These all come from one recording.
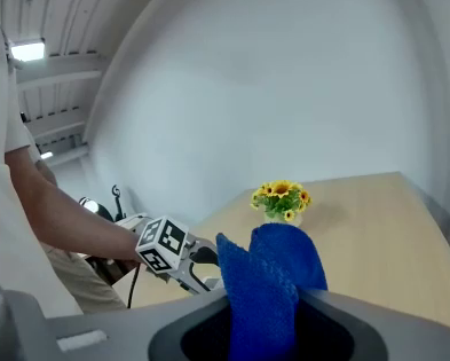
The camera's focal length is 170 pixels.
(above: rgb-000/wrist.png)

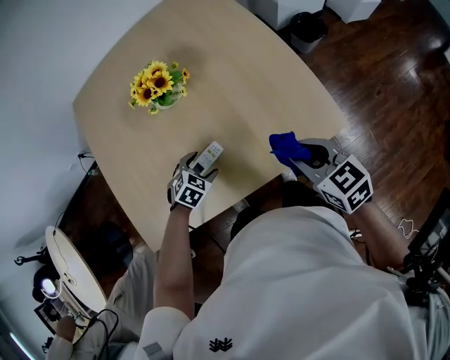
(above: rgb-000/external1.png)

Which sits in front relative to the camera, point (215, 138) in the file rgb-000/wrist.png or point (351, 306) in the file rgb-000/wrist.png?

point (351, 306) in the file rgb-000/wrist.png

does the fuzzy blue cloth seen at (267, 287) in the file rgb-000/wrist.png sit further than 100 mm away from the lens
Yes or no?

no

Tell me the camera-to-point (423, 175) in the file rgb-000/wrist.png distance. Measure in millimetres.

481 mm

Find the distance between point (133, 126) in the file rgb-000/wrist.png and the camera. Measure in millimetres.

2069 mm

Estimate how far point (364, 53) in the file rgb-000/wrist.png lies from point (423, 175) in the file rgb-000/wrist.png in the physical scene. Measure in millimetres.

661 mm

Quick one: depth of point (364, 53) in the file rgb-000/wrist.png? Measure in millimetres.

539 mm

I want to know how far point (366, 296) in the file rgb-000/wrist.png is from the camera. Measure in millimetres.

190 mm

